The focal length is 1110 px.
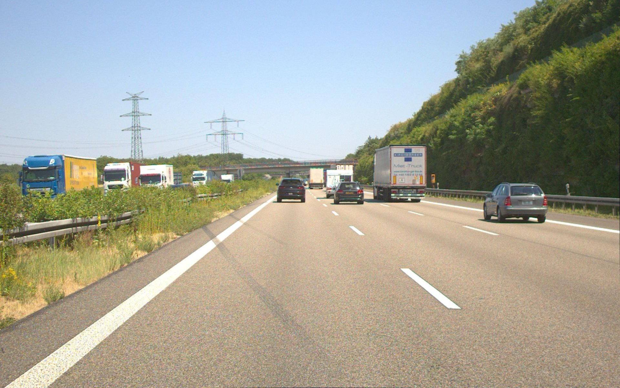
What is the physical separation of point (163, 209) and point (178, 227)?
2095 millimetres

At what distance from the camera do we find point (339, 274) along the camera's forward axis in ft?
58.6

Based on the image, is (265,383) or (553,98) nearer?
(265,383)

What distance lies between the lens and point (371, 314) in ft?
41.3

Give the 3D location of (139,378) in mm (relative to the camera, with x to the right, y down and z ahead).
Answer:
(-1302, 1447, 8583)

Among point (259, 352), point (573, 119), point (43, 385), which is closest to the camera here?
point (43, 385)

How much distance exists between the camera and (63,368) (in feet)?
29.4

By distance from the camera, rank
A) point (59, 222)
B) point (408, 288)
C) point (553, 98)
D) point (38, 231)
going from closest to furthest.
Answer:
point (408, 288)
point (38, 231)
point (59, 222)
point (553, 98)

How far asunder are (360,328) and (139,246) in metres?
12.0

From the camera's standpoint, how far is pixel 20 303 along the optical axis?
13403mm

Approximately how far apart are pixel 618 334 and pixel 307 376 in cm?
398

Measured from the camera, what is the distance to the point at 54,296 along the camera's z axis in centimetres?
1402

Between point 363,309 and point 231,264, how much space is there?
6.96 meters

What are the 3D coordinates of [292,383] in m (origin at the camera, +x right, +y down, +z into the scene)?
(-0.12, 1.44, 8.31)

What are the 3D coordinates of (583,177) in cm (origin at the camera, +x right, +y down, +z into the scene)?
(1597, -72, 6402)

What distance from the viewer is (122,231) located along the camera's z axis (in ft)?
78.2

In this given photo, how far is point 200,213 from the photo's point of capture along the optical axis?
37955 mm

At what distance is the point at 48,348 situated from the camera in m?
10.0

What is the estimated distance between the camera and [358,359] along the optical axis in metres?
9.48

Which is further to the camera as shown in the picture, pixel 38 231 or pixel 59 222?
pixel 59 222

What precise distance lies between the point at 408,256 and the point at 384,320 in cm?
1006

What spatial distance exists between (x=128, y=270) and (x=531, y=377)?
1104 centimetres

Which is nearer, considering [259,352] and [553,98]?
[259,352]
